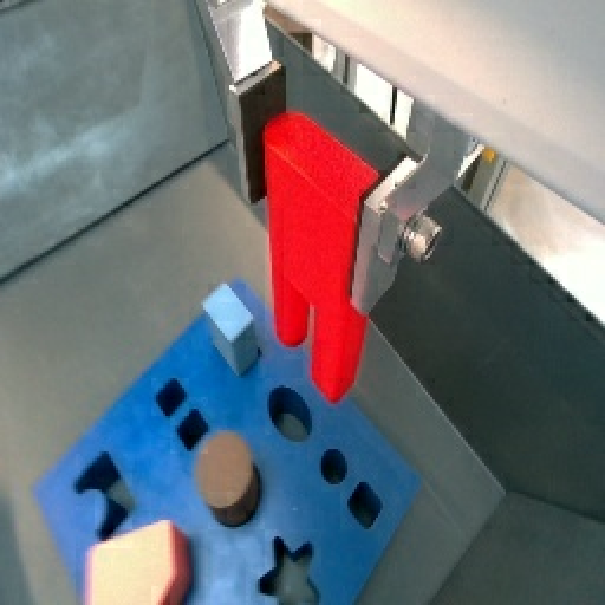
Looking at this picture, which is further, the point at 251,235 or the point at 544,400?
the point at 251,235

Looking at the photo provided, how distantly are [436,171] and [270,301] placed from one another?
0.346 metres

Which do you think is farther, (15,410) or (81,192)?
(81,192)

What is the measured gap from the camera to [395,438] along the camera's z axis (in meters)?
0.366

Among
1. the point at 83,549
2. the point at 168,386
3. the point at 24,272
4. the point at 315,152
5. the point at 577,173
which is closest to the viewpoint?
the point at 577,173

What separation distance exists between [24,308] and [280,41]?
0.387 meters

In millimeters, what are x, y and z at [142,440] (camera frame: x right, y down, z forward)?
(-132, 90, 317)

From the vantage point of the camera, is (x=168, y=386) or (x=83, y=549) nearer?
(x=83, y=549)

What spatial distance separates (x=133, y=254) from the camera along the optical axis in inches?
18.44

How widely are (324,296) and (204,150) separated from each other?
45.0cm

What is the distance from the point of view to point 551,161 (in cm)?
6.4

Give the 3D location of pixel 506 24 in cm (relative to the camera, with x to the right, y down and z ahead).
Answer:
(3.6, -3.5, 6.2)

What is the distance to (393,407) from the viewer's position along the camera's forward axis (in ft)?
1.245

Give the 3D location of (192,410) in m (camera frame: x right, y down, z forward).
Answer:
(-0.092, 0.072, 0.329)

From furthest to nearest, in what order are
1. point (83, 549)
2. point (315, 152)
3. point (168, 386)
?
point (168, 386) > point (83, 549) > point (315, 152)

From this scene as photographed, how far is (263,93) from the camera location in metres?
0.131

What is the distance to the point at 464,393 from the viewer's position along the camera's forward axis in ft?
1.155

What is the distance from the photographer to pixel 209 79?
540 mm

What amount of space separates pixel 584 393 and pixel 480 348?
0.078 m

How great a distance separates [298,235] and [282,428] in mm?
250

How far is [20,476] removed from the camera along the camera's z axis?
35.5cm

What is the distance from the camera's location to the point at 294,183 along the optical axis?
13.3cm

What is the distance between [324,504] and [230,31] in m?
0.260
